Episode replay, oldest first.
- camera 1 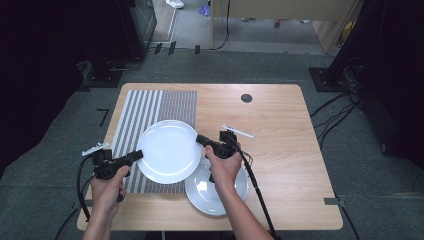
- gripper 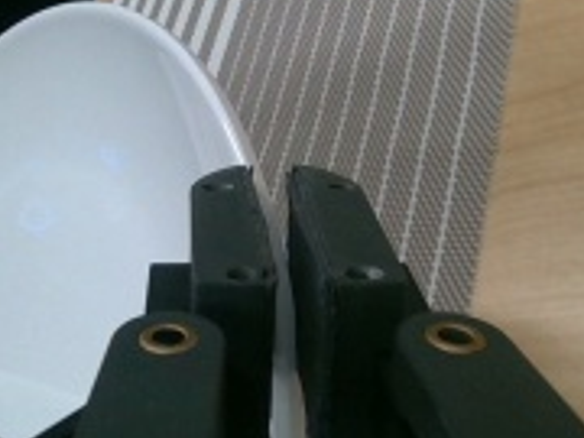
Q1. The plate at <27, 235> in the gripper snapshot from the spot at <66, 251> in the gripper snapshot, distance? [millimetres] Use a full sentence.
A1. The straight-line distance between the plate at <27, 235> in the gripper snapshot and the spot at <66, 251> in the gripper snapshot is 17 millimetres.

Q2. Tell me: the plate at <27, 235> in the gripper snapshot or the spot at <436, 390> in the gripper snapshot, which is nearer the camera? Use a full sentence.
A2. Depth-wise, of the plate at <27, 235> in the gripper snapshot and the spot at <436, 390> in the gripper snapshot, the nearer is the spot at <436, 390> in the gripper snapshot.

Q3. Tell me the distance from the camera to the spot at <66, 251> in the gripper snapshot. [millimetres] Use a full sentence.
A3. The range from the camera to the spot at <66, 251> in the gripper snapshot is 191 millimetres.

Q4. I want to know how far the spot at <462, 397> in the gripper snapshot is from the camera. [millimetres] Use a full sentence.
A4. Relative to the camera, the spot at <462, 397> in the gripper snapshot sits at a depth of 64 millimetres.

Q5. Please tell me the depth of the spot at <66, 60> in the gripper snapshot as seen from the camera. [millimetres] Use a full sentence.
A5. The photo places the spot at <66, 60> in the gripper snapshot at a depth of 183 millimetres.

